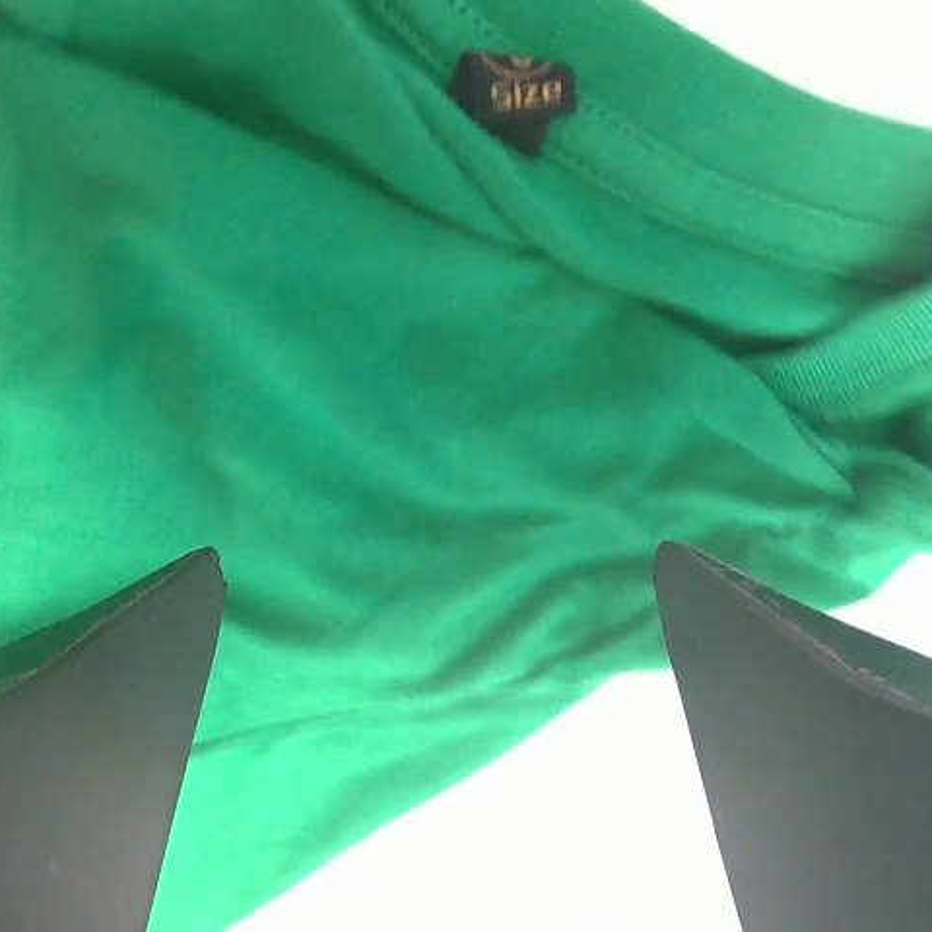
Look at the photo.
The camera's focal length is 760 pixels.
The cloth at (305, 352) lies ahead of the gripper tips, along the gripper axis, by 0.040 m.
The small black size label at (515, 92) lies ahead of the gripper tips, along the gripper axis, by 0.053 m.
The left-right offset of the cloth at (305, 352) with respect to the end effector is 0.028 m to the left.
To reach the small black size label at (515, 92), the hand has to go right.
